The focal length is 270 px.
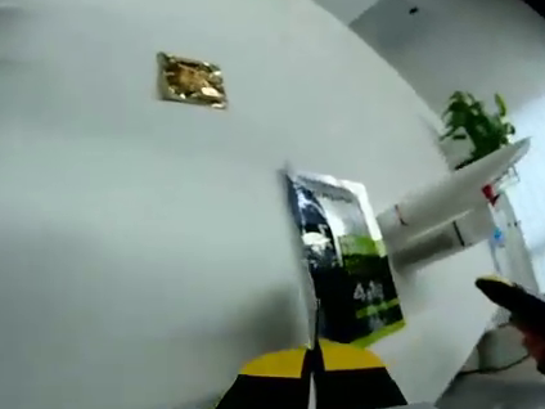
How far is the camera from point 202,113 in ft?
0.67

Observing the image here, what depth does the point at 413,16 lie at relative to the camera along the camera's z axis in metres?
2.40

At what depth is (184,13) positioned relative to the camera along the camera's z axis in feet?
0.86

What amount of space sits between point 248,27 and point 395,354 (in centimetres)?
44.8

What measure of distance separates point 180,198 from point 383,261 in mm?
200

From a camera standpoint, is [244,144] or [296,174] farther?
[296,174]

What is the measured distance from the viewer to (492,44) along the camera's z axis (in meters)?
1.70

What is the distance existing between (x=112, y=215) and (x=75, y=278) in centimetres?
4.0

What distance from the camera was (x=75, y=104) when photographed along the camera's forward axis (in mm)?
137

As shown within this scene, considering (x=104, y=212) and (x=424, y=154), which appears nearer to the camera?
(x=104, y=212)

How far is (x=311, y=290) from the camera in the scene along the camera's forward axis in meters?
0.18

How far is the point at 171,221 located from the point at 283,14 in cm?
54.3

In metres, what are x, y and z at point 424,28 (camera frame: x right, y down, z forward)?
(1.695, -2.072, 2.302)

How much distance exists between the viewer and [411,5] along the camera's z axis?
7.846ft

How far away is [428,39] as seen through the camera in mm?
2276

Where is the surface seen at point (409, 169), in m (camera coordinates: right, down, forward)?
(0.254, -0.069, 0.462)

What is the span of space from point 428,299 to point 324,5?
2987 mm

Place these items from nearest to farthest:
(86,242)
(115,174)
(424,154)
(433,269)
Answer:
(86,242) → (115,174) → (433,269) → (424,154)

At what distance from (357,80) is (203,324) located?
1.900 feet

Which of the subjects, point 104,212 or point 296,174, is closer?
point 104,212

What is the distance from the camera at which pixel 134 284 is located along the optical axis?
12.0 cm

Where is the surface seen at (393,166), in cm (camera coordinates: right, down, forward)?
(19.6, -6.4, 41.0)

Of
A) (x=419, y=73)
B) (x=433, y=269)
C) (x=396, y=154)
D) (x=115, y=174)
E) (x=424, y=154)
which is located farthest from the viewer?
(x=419, y=73)
